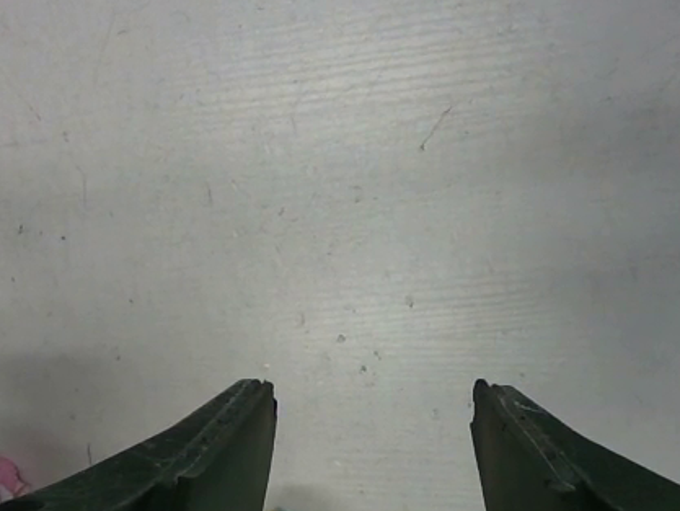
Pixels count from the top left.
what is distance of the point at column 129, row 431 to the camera 35.1 centimetres.
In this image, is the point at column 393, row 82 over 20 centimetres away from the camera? Yep.
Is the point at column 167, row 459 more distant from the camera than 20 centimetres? Nope.
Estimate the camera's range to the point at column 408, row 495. 31.0 centimetres.
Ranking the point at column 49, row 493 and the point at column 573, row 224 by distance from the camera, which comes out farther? The point at column 573, row 224.
